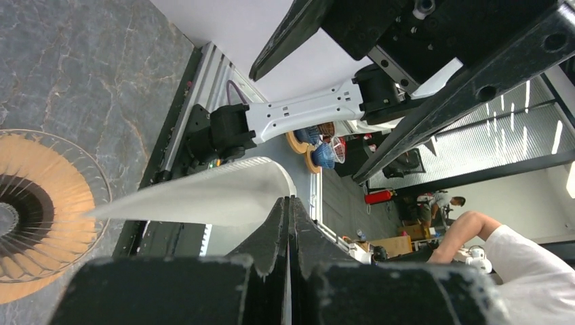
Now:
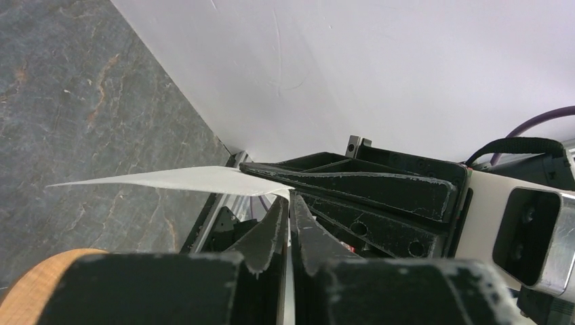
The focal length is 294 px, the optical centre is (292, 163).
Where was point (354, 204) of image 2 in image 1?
moved
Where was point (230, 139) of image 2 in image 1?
[191, 26]
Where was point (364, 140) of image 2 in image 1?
out of view
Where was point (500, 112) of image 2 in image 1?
out of view
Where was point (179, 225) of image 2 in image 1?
[144, 126]
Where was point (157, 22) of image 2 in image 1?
out of view
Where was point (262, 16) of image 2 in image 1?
out of view
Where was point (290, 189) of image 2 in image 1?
moved
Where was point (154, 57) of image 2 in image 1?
out of view
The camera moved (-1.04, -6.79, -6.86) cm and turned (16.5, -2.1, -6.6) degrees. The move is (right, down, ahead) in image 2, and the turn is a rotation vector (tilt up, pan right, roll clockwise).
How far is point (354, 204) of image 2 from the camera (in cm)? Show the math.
Match in image 1: it moved, so can't triangulate
Depth by eye ≈ 17.4 cm
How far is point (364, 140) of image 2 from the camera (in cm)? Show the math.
Match in image 1: out of view, so can't triangulate
Depth by eye ≈ 22.7 cm
